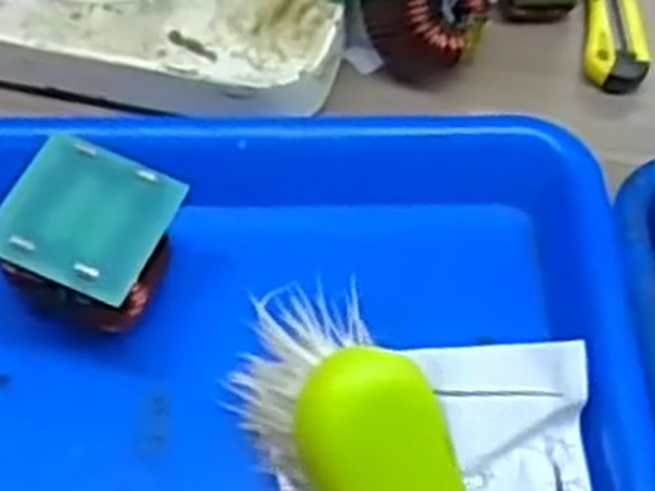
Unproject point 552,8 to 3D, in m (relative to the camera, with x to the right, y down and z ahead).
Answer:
(0.091, -0.095, 0.451)

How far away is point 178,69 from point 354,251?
0.091 meters

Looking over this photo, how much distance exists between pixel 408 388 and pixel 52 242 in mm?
263

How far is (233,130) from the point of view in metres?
0.392

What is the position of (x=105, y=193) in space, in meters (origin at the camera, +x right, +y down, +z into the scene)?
(-0.067, -0.016, 0.355)

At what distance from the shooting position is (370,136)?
0.395 m

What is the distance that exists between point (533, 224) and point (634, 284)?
0.053m

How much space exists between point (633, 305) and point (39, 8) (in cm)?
24.0

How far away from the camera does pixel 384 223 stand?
1.331 feet

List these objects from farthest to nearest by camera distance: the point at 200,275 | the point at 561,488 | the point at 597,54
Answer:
1. the point at 597,54
2. the point at 200,275
3. the point at 561,488

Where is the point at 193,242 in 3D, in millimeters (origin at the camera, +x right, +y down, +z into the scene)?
(-46, -1, 402)

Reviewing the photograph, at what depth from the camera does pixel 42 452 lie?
351 millimetres

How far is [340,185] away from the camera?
0.402 meters

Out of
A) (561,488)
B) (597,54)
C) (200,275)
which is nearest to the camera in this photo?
(561,488)

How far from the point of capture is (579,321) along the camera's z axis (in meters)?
0.357

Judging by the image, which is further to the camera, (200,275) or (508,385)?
(200,275)

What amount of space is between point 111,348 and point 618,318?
0.161 metres

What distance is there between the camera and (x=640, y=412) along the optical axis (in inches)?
12.83

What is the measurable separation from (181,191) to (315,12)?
0.106 metres

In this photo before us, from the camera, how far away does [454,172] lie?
0.398 metres

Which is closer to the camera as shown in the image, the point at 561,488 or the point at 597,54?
the point at 561,488

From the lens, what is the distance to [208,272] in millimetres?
393
